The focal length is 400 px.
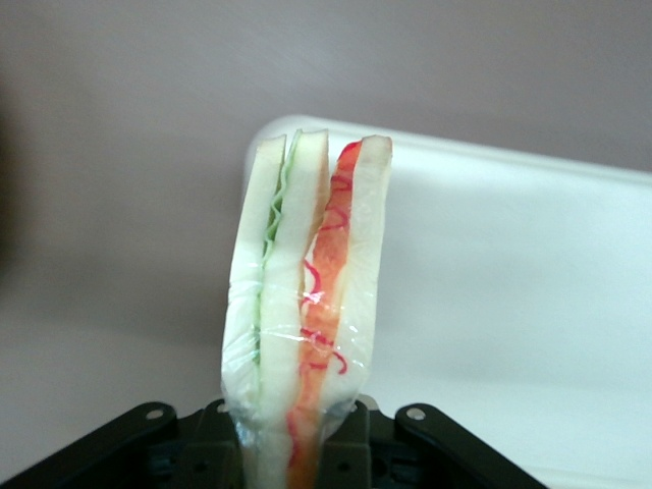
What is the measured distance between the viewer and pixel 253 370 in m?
0.106

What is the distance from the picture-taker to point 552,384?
0.304m

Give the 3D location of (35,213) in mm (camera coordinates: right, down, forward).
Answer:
(-201, -25, 268)

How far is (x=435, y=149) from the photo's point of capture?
9.84 inches

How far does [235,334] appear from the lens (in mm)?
108

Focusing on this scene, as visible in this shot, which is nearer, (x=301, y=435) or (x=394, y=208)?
(x=301, y=435)

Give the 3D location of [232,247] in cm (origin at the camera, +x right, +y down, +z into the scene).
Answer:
(-6.6, -0.2, 27.3)

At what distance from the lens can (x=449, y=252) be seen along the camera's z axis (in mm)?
271

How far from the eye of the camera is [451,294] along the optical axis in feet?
0.923

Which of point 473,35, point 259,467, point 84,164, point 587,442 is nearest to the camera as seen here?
point 259,467

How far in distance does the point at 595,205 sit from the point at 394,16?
176mm

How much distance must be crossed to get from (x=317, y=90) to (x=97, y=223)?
174mm

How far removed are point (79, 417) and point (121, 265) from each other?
14.3 cm

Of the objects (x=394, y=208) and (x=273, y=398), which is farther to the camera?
(x=394, y=208)

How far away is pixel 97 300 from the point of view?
288mm

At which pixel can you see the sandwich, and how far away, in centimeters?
(306, 306), 10.9 centimeters

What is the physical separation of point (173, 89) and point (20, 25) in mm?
92

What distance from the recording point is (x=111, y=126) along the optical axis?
25.1cm
